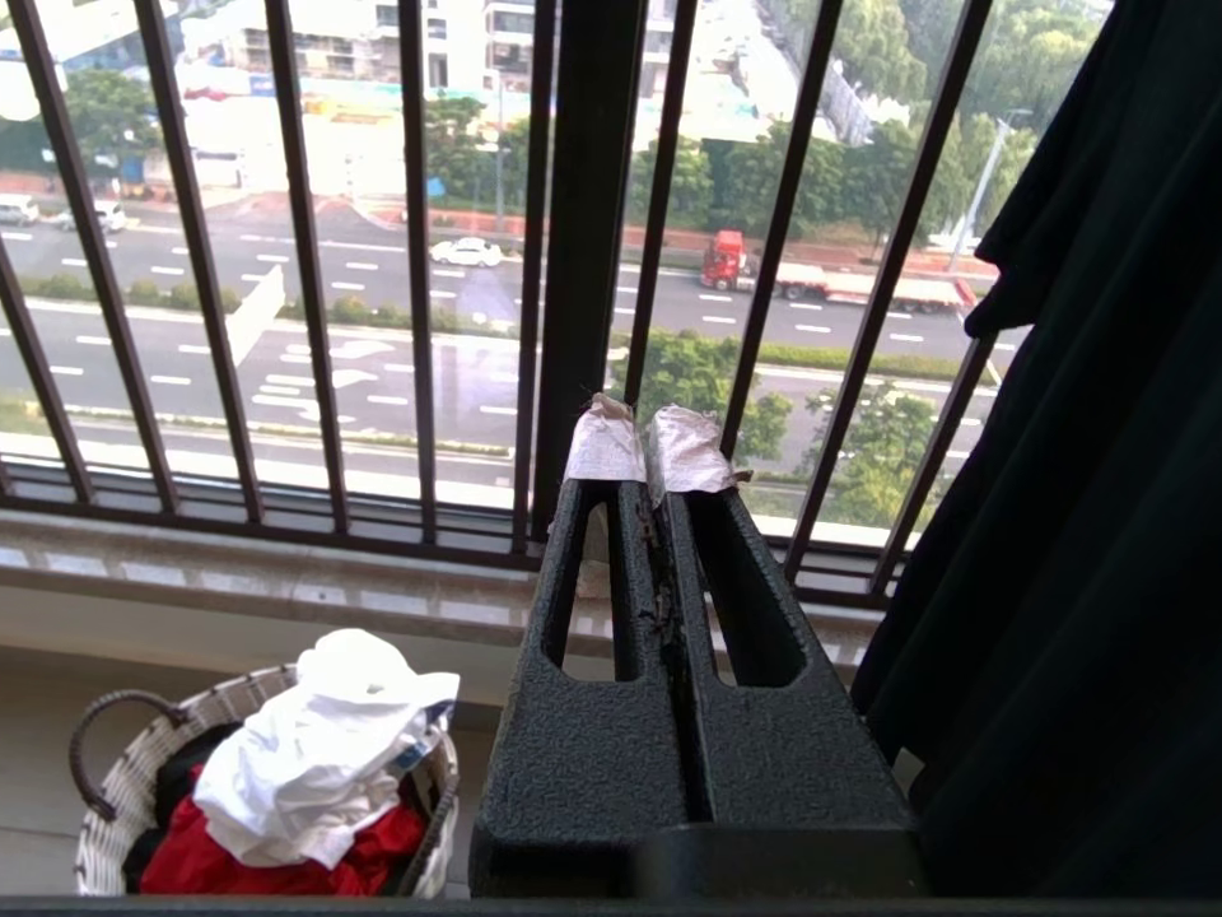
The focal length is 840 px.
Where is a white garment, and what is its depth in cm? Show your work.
Pixel: (299, 774)
Edges: (271, 699), (390, 808)
Size in pixels = √((390 − 271)² + (808 − 699)²) = 161 px
Actual size ≈ 16.3 cm
Distance from the camera = focal length × actual size / size in pixels = 840 × 16.3 / 161 = 85.0 cm
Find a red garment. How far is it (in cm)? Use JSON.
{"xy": [192, 867], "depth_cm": 82.8}
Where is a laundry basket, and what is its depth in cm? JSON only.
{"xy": [119, 819], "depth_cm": 88.9}
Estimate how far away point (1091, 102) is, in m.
0.467
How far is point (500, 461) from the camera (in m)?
1.175
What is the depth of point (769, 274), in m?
0.871
